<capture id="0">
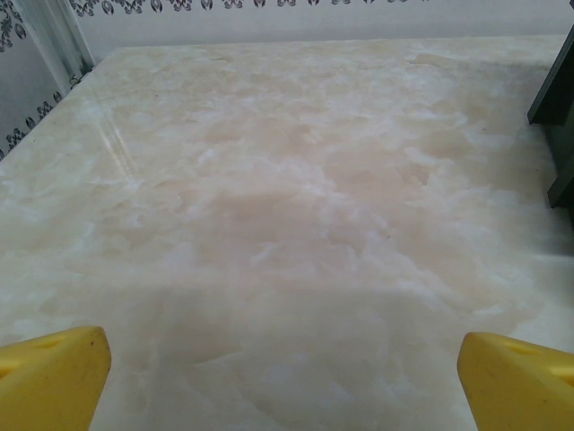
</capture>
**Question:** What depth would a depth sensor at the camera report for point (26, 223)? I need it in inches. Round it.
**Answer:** 9 in

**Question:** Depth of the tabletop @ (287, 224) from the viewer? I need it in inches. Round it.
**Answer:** 9 in

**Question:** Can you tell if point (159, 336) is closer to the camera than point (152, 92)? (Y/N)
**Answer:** Y

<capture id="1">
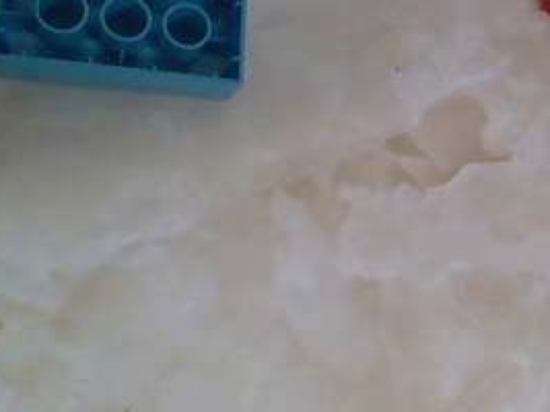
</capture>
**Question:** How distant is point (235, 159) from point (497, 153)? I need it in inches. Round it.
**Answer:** 4 in

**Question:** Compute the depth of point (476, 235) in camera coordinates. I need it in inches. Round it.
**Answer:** 10 in

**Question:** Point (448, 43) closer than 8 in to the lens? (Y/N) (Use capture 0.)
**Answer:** N

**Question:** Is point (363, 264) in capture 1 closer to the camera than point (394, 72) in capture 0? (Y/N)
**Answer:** Y

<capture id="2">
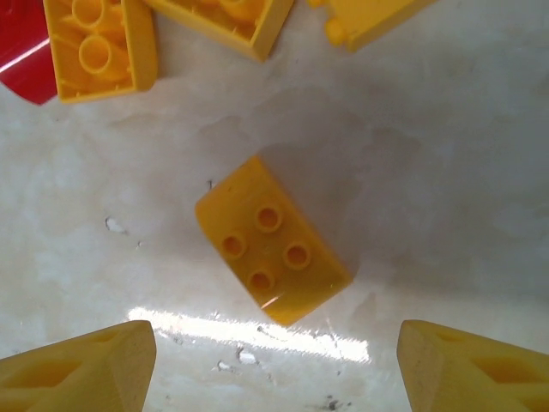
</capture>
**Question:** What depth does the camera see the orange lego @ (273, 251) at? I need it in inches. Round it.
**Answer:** 5 in

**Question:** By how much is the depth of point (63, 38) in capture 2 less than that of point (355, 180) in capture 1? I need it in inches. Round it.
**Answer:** 5 in

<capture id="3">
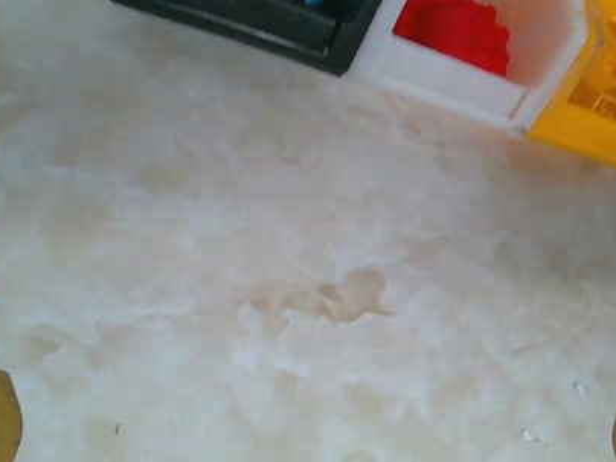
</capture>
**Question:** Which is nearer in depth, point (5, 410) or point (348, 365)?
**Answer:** point (5, 410)

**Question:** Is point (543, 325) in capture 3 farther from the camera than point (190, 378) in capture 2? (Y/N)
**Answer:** Y

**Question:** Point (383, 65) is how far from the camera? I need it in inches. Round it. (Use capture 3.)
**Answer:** 12 in

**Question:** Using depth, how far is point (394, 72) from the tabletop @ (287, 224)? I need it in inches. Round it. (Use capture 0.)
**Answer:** 9 in

